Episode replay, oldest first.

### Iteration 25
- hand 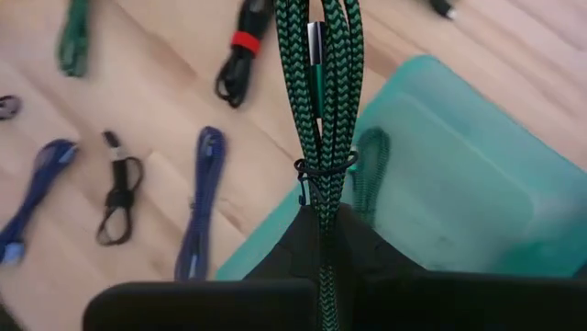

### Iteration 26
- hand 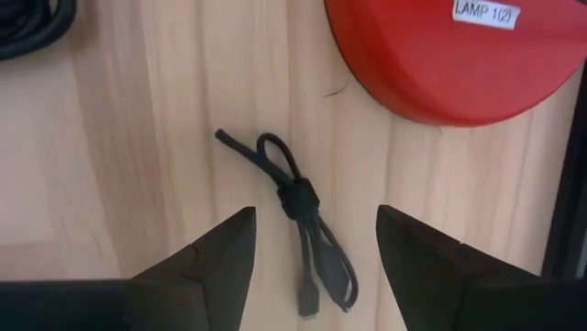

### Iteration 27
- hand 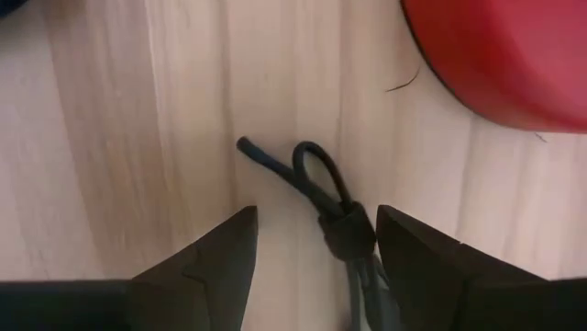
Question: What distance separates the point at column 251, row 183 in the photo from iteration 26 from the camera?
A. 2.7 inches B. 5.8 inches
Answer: B

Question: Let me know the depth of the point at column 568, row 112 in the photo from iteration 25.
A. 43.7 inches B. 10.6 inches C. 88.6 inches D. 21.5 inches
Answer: B

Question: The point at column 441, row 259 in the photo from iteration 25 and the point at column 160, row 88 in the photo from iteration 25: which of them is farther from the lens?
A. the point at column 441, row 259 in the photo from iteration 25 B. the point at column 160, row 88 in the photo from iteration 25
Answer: B

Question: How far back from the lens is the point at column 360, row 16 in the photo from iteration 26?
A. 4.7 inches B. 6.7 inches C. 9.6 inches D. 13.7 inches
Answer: A

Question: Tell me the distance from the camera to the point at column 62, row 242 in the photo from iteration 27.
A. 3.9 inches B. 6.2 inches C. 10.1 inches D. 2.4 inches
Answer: A

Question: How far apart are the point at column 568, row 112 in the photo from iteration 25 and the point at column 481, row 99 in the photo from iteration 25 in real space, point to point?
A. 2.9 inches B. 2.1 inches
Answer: A

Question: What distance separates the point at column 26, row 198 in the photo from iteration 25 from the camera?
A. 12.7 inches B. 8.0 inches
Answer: A

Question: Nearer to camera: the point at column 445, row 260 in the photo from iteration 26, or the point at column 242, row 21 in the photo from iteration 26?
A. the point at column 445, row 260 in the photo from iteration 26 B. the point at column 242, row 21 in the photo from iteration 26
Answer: A

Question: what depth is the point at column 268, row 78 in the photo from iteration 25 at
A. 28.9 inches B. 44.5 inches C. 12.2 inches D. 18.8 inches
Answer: C

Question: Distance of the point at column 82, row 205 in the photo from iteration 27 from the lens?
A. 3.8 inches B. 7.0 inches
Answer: A

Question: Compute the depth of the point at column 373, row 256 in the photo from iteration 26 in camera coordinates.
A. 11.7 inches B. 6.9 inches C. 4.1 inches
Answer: B

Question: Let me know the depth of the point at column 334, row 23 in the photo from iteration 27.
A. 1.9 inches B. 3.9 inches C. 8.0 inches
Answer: B

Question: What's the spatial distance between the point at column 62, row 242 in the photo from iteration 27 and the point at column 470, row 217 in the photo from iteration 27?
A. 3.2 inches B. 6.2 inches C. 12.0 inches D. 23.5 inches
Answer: B

